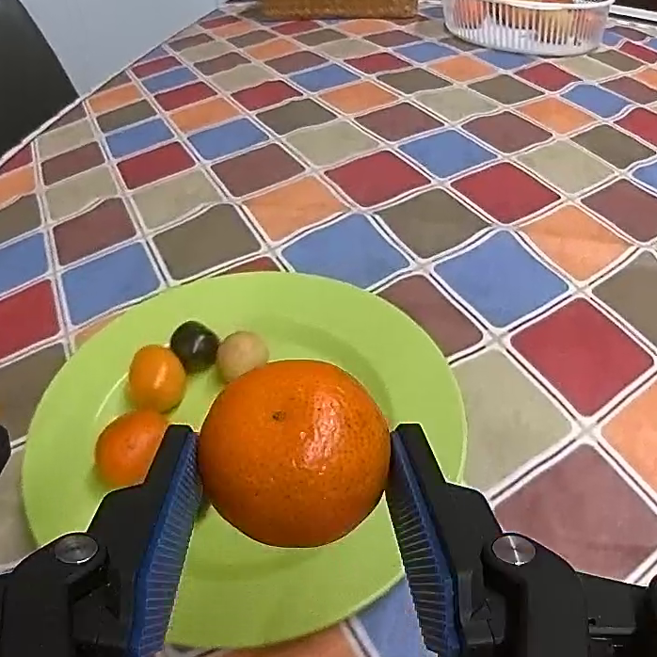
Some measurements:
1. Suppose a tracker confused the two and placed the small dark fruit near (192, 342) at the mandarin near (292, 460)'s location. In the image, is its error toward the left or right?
right
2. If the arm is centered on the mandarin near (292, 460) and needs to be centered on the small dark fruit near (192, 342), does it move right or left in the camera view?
left
